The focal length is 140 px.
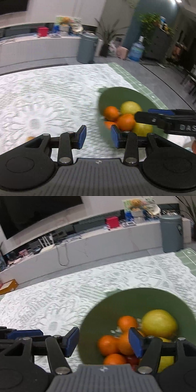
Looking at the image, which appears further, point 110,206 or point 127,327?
point 110,206

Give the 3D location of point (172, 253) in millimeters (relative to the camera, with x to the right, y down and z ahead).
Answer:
(305, -169, 503)

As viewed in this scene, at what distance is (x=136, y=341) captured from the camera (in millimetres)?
103

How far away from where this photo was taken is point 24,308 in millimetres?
515

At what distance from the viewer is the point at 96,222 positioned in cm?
165.3

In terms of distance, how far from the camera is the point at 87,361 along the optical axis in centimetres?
20.6

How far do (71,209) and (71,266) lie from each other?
0.742 metres

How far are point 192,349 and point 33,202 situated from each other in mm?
1947

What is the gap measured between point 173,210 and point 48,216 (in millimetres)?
1609

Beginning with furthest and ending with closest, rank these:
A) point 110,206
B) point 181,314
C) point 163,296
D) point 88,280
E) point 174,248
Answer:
1. point 110,206
2. point 174,248
3. point 88,280
4. point 163,296
5. point 181,314

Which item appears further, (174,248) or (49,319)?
(174,248)

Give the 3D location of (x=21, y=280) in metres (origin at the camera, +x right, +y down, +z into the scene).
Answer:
(-1.148, -0.214, 1.883)

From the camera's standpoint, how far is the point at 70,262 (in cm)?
168.4

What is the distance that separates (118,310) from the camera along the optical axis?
0.950 feet

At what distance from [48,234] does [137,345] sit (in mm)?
1939

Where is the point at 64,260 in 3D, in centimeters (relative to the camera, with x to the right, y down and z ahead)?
(-41.5, -40.7, 167.3)

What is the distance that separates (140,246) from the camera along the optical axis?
1507mm

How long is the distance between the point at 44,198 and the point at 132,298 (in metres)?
1.726

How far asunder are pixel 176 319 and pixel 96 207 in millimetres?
1687

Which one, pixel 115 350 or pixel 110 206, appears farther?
pixel 110 206

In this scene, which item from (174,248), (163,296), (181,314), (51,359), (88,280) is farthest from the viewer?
(174,248)

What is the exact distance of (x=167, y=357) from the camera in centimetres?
15.8

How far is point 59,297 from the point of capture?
0.492 m
